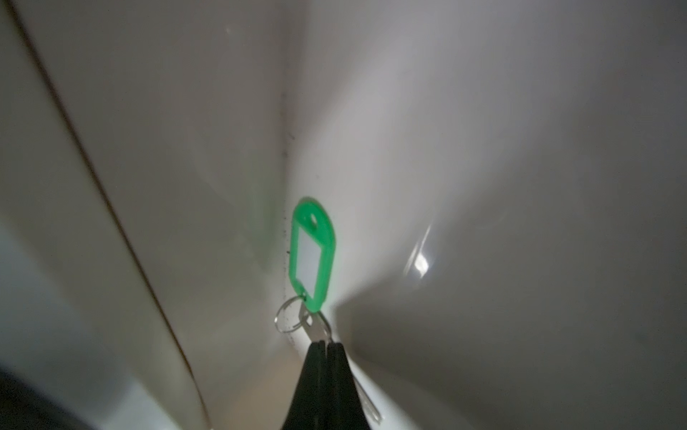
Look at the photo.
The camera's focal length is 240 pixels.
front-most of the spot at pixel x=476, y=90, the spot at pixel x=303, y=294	spot at pixel x=476, y=90
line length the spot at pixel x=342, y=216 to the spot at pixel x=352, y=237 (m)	0.007
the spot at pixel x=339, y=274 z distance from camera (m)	0.089
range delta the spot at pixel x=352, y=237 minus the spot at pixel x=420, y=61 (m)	0.033
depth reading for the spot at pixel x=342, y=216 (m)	0.078
